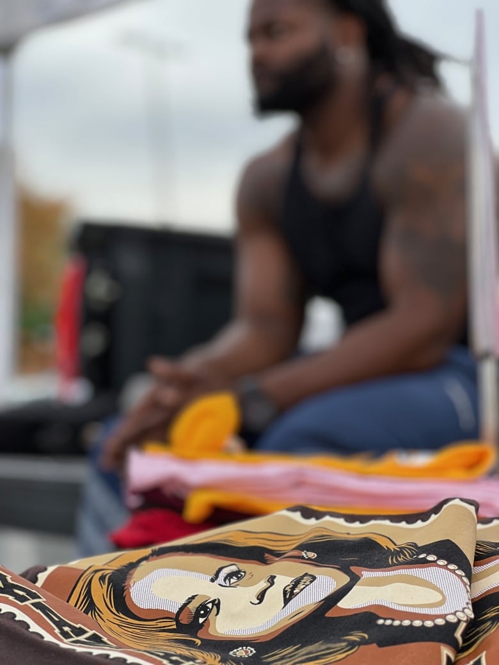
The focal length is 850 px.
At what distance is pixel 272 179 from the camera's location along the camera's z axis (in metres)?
1.44

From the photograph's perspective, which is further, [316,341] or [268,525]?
[316,341]

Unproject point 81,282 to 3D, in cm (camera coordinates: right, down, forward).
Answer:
(-58, -17, 291)

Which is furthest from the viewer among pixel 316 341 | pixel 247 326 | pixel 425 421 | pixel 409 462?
pixel 316 341

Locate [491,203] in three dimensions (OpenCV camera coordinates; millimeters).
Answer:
(252, -135, 887)

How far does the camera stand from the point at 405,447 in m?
1.08

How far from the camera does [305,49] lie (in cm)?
127

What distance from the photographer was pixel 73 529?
173 centimetres

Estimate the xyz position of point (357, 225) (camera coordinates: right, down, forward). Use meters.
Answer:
(0.16, -0.16, 1.28)

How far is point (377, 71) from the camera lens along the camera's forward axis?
1369 mm

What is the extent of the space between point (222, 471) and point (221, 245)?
2.35 m

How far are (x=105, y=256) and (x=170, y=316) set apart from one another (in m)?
0.31

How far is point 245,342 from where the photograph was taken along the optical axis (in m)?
1.42

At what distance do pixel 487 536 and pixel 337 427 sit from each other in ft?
1.84

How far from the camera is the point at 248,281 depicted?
1.51 metres

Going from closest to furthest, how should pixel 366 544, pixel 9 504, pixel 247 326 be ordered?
pixel 366 544 → pixel 247 326 → pixel 9 504

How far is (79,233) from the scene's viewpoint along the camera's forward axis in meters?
3.03

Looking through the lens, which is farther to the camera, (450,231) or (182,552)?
(450,231)

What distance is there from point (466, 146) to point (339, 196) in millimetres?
203

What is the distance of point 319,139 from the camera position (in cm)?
136

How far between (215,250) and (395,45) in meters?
1.86

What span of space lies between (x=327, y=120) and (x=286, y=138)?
0.53 feet

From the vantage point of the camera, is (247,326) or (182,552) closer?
(182,552)
